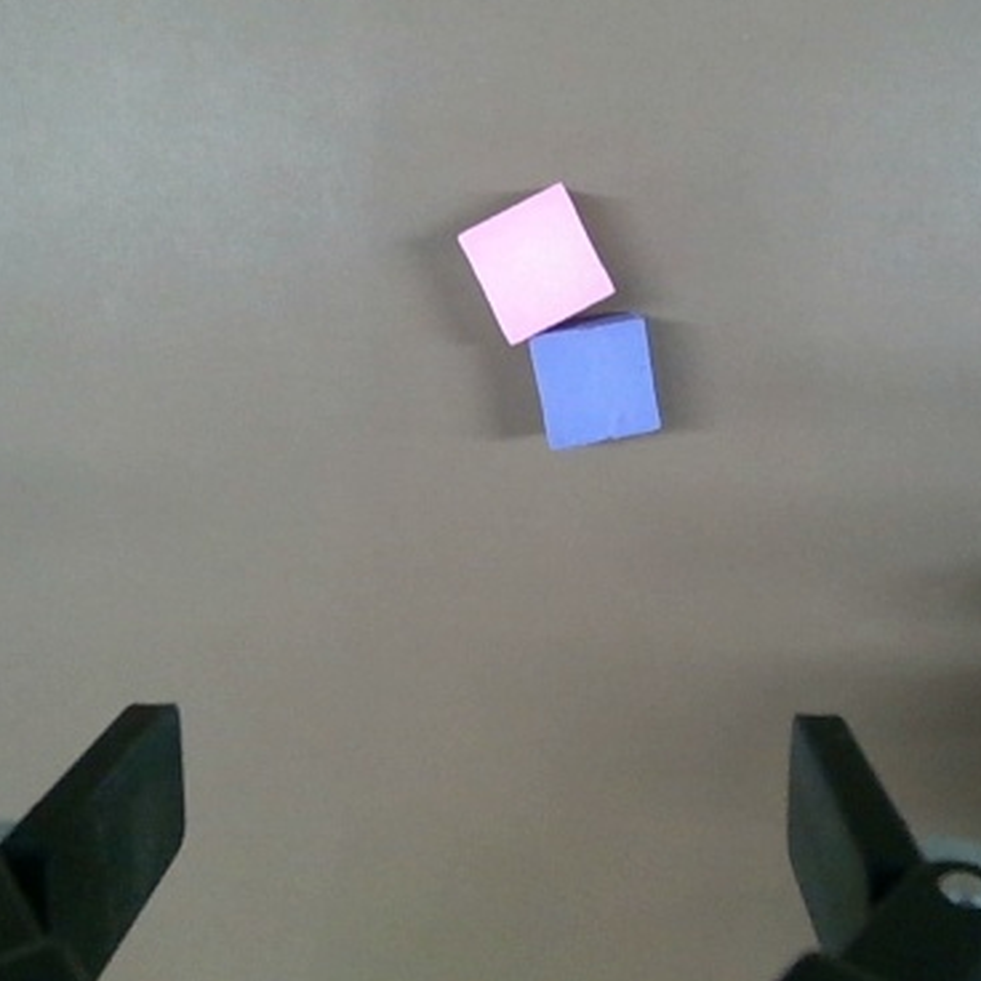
(1) Wider than 0.028 meters? I mean the pink block at (534, 259). Reply YES or NO.
Solution: YES.
